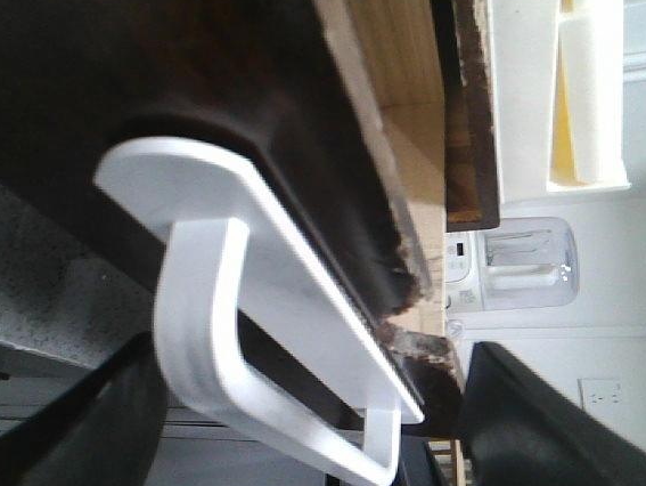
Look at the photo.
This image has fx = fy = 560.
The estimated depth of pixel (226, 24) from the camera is 2.7 inches.
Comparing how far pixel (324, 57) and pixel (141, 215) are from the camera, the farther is pixel (141, 215).
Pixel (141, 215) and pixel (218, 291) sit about 0.9 inches from each other.
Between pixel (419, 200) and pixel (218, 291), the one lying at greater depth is pixel (419, 200).
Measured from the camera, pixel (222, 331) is 3.9 inches away.
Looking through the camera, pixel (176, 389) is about 4.0 inches away.
